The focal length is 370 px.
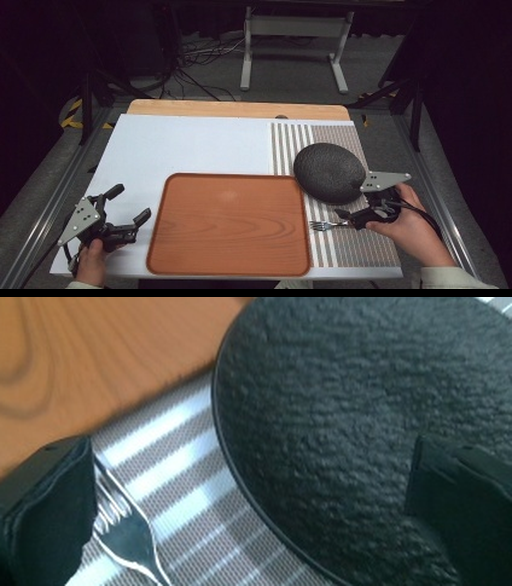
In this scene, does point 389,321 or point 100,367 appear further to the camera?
point 389,321

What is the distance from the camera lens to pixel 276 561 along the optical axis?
17.7 centimetres

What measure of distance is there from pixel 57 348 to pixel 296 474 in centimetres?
15.3

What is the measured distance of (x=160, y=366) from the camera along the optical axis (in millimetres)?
211

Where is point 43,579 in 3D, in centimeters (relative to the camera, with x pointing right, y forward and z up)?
(-4.0, 6.7, -2.6)

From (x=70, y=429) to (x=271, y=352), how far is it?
4.60 inches

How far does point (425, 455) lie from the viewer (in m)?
0.092

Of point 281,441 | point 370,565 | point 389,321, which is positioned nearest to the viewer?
point 370,565

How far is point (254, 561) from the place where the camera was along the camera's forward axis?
0.175m

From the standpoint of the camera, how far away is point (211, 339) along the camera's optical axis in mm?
226

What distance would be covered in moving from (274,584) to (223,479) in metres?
0.055

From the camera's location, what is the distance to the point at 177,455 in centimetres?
19.2

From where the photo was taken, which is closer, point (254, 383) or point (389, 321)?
point (254, 383)

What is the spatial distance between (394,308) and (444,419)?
7.9 cm

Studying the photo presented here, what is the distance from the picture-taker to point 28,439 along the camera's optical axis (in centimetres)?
17.7

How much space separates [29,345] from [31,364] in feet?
0.046

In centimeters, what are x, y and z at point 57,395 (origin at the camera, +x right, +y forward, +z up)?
(-10.8, 19.1, 2.5)

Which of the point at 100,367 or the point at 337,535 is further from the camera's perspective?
the point at 100,367

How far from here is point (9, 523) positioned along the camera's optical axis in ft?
0.188

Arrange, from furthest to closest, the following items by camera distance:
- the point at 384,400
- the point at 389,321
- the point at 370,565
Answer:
1. the point at 389,321
2. the point at 384,400
3. the point at 370,565

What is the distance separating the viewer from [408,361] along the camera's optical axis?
234 mm

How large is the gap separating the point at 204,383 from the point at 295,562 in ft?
0.355

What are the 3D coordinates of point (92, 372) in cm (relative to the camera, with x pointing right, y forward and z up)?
(-9.2, 20.1, 3.9)
